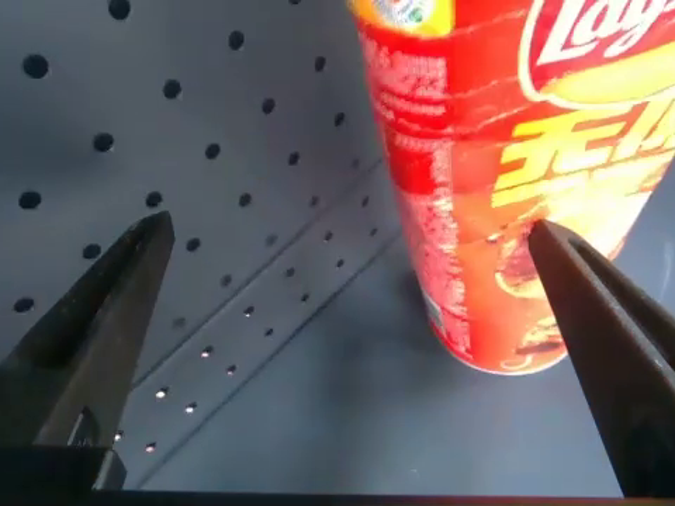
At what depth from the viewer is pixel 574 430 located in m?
0.173

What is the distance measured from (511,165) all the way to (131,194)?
10.8cm

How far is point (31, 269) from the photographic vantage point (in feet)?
0.428

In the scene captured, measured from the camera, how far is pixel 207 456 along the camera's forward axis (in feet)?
0.644

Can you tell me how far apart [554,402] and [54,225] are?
0.605ft

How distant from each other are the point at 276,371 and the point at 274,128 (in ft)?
0.362

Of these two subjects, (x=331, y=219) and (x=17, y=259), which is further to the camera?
(x=331, y=219)

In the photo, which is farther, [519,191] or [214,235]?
[214,235]

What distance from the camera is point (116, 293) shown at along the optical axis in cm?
9.2

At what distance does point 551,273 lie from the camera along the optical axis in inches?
4.63

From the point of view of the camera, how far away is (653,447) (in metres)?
0.082

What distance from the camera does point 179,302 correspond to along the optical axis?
0.176 m

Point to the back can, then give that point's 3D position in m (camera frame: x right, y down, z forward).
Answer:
(526, 183), at (0.045, -0.017, 0.113)

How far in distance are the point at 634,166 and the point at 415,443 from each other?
12.3cm

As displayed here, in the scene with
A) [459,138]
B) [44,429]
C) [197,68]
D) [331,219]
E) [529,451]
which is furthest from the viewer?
[331,219]

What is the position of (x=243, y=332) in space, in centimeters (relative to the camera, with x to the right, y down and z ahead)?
(-4.3, 3.6, 20.8)

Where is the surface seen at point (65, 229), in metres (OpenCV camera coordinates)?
(-0.080, -0.007, 0.132)

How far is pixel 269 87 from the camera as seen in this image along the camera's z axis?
15.4cm
